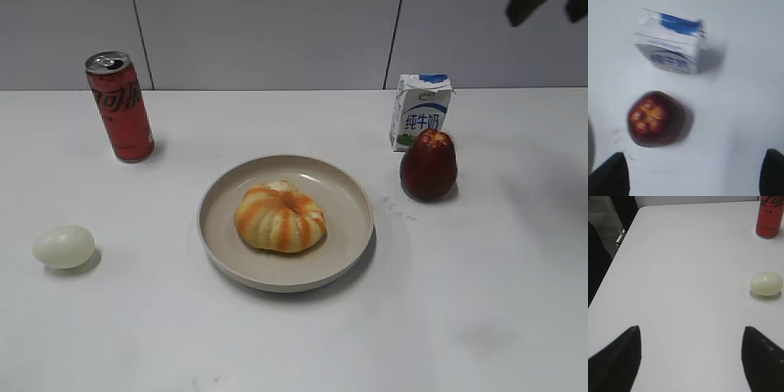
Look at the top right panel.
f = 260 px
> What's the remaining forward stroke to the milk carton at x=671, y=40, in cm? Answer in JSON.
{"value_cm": 16.8}
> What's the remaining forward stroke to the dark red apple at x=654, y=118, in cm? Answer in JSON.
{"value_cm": 15.2}
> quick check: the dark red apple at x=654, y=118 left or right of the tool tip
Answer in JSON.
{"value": "left"}
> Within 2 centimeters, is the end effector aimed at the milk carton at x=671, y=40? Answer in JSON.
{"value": false}
